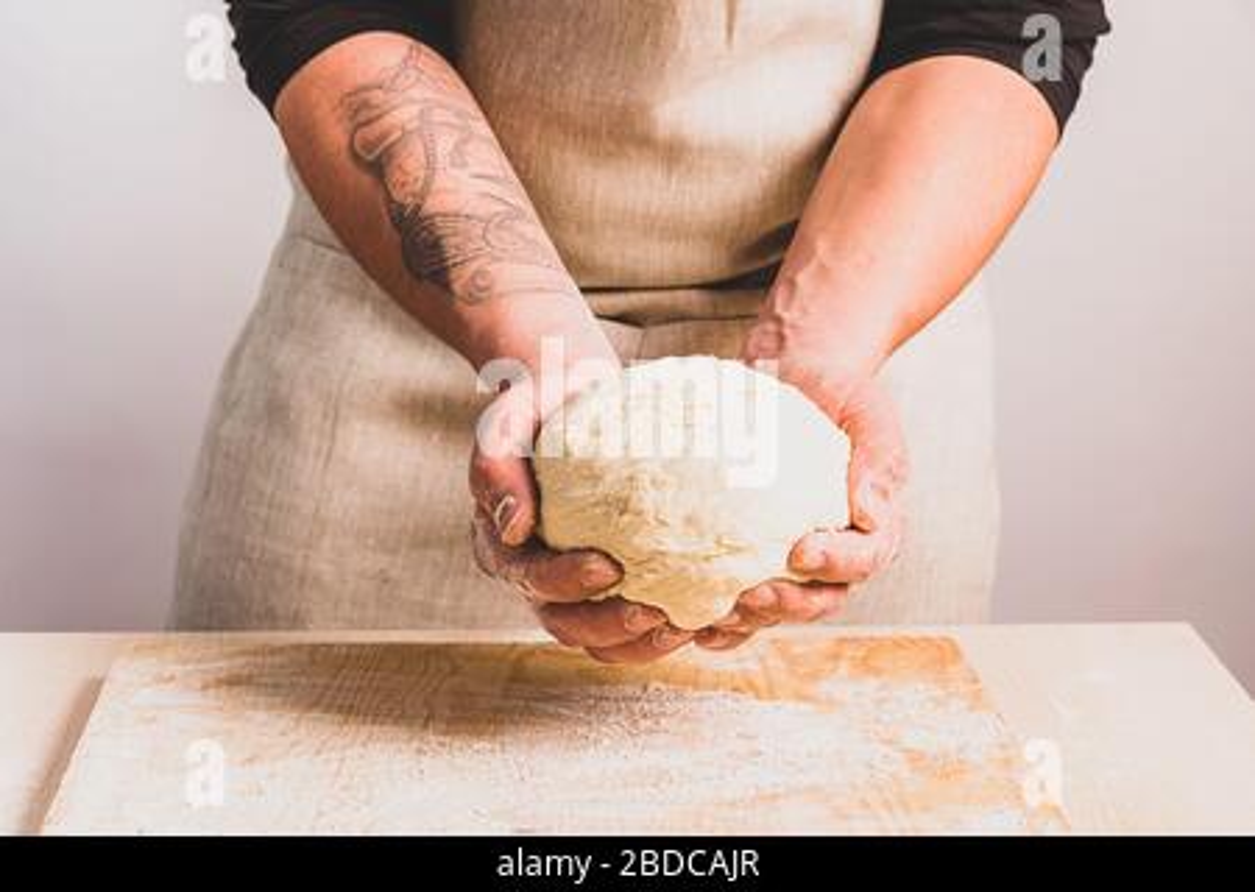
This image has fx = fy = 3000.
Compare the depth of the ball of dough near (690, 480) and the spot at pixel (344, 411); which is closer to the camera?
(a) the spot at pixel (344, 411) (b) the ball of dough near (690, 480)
b
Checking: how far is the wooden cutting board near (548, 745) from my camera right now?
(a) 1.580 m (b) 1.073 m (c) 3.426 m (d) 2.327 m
a
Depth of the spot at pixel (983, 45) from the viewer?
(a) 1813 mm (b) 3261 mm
a
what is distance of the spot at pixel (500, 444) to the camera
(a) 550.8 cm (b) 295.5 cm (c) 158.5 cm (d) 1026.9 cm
c
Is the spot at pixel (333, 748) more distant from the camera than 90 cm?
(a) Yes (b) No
a
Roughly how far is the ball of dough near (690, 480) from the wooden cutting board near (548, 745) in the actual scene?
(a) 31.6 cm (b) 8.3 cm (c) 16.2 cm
c
